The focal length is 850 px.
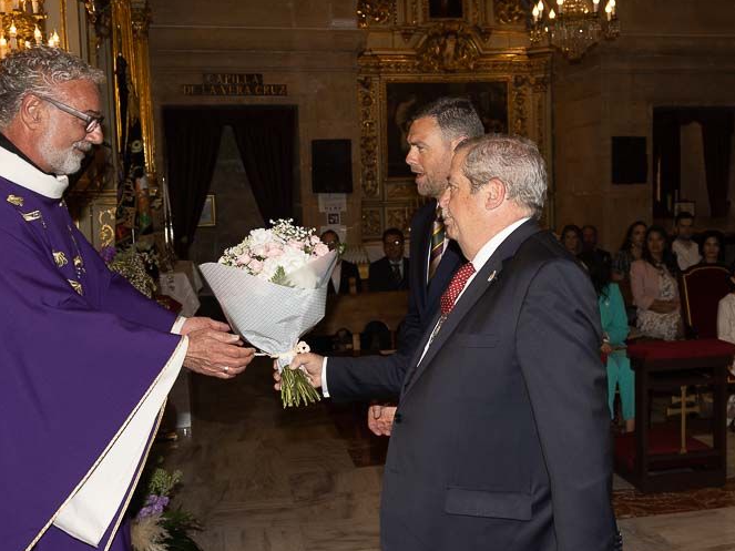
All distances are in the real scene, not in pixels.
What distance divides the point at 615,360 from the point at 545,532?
4.44m

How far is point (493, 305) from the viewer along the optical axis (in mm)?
2031

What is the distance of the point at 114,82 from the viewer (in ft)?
25.2

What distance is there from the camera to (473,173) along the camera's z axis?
6.95ft

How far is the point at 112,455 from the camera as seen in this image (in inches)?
95.5

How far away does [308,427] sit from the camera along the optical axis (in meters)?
7.10

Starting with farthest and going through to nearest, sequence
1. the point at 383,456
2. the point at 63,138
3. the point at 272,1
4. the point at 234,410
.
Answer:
1. the point at 272,1
2. the point at 234,410
3. the point at 383,456
4. the point at 63,138

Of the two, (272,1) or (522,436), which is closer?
(522,436)

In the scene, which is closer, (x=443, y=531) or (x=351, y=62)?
(x=443, y=531)

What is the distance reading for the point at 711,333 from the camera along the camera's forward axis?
7304mm

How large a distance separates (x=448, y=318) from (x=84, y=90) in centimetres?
133

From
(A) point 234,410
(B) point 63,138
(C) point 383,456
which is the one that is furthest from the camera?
(A) point 234,410

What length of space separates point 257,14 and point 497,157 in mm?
10639

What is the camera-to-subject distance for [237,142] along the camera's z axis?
12.6 meters

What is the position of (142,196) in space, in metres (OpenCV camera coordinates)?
(-1.87, -0.66, 7.25)

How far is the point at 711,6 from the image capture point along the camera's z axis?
42.7ft

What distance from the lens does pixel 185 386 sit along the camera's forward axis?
7.32 meters

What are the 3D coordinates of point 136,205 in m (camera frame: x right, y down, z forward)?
(-1.88, -0.58, 7.10)

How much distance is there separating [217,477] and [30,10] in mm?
3203

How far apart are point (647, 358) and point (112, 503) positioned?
3.79m

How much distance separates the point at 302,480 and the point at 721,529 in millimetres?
2689

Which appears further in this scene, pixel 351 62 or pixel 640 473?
pixel 351 62

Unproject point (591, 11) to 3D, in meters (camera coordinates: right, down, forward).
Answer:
(2.40, -2.83, 8.86)
